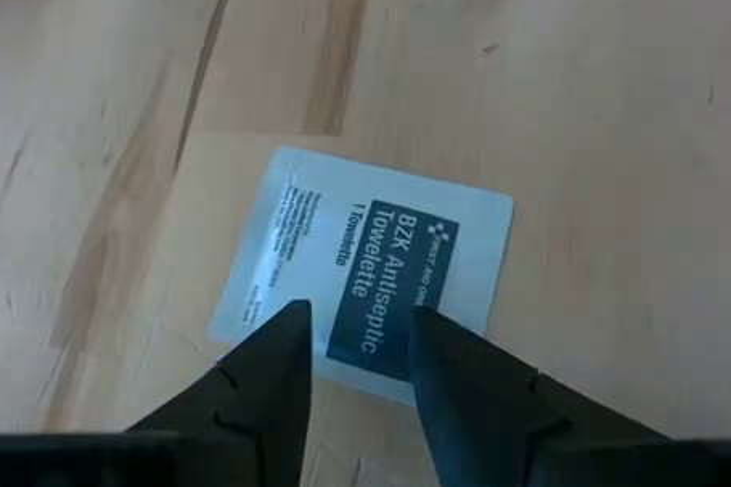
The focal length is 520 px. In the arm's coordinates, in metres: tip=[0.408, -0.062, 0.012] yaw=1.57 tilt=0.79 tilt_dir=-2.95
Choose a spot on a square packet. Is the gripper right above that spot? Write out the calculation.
Square packet: pixel (346, 365)
Spot straight below the gripper: (361, 333)
Error right in the image ≈ -0.004 m
Error up in the image ≈ -0.006 m
Image right, in the arm's axes = (cos(yaw), sin(yaw)) = (cos(1.57), sin(1.57)) = (0.001, 1.000)
Image up, in the arm's axes = (-sin(yaw), cos(yaw)) = (-1.000, 0.001)
Move = error right · image right + error up · image up = -0.004 · (0.001, 1.000) + (-0.006) · (-1.000, 0.001) = (0.006, -0.004) m
Goal = tip + move = (0.408, -0.062) + (0.006, -0.004) = (0.414, -0.066) m
Distance to move = √(0.006² + (-0.004)²) = 0.007 m
Lined up (within 0.02 m)? 0.007 < 0.02, so yes
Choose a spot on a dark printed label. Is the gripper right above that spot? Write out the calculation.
Dark printed label: pixel (365, 272)
Spot straight below the gripper: (361, 333)
Error right in the image ≈ 0.002 m
Error up in the image ≈ 0.014 m
Image right, in the arm's axes = (cos(yaw), sin(yaw)) = (cos(1.57), sin(1.57)) = (0.001, 1.000)
Image up, in the arm's axes = (-sin(yaw), cos(yaw)) = (-1.000, 0.001)
Move = error right · image right + error up · image up = 0.002 · (0.001, 1.000) + 0.014 · (-1.000, 0.001) = (-0.014, 0.002) m
Goal = tip + move = (0.408, -0.062) + (-0.014, 0.002) = (0.394, -0.060) m
Distance to move = √((-0.014)² + 0.002²) = 0.014 m
Lined up (within 0.02 m)? 0.014 < 0.02, so yes
